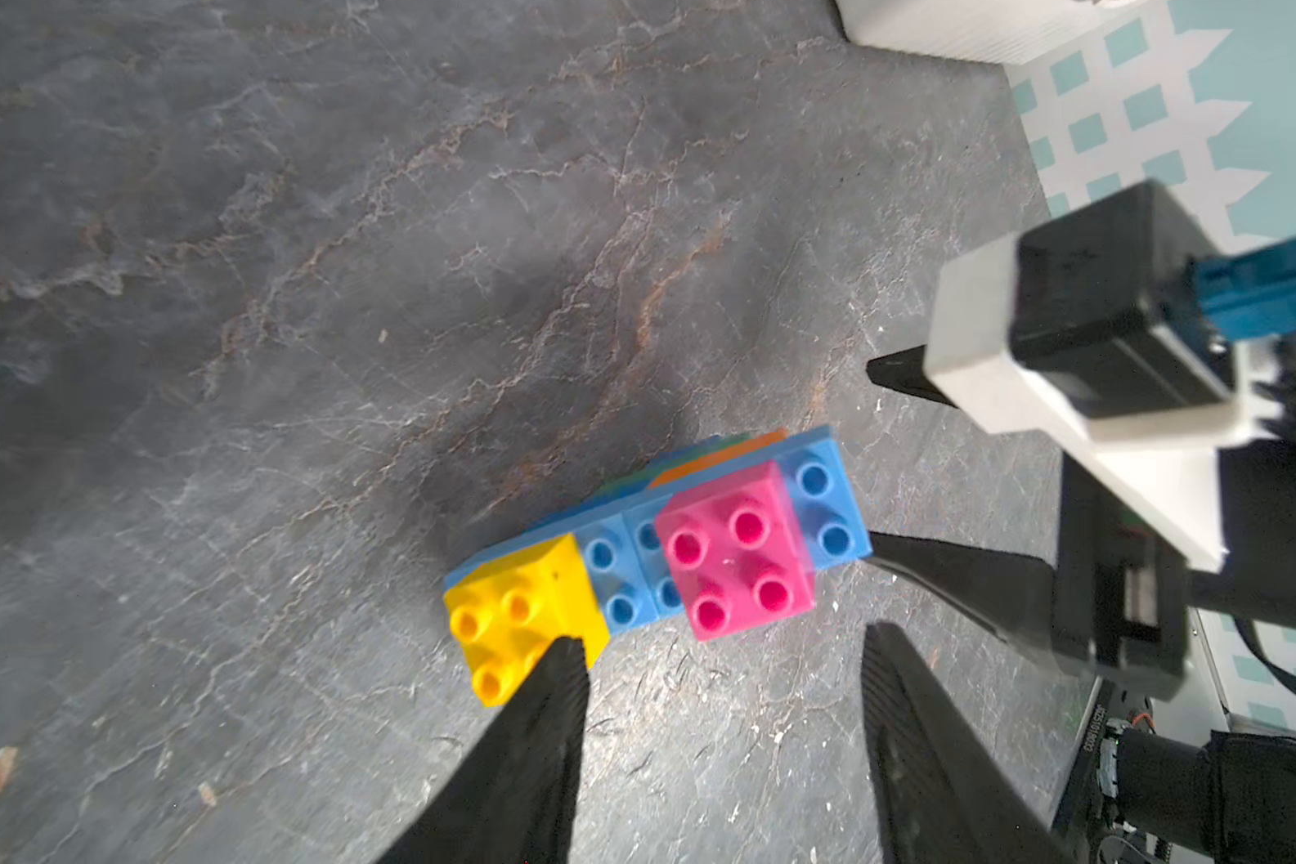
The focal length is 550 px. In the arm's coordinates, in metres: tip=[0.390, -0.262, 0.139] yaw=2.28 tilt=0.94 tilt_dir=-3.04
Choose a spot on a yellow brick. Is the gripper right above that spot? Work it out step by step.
Yellow brick: pixel (513, 615)
Going straight down, the gripper lands at: (718, 670)
Error right in the picture ≈ -0.012 m
Error up in the picture ≈ 0.001 m
Picture right, in the arm's axes = (cos(yaw), sin(yaw)) = (cos(2.28), sin(2.28)) = (-0.651, 0.759)
Picture up, in the arm's axes = (-sin(yaw), cos(yaw)) = (-0.759, -0.651)
Move = error right × picture right + error up × picture up = -0.012 × (-0.651, 0.759) + 0.001 × (-0.759, -0.651) = (0.007, -0.010) m
New position = tip + move = (0.390, -0.262) + (0.007, -0.010) = (0.397, -0.272) m
Distance to move = √(0.007² + (-0.010)²) = 0.012 m
Lined up (within 0.02 m)? 0.012 < 0.02, so yes
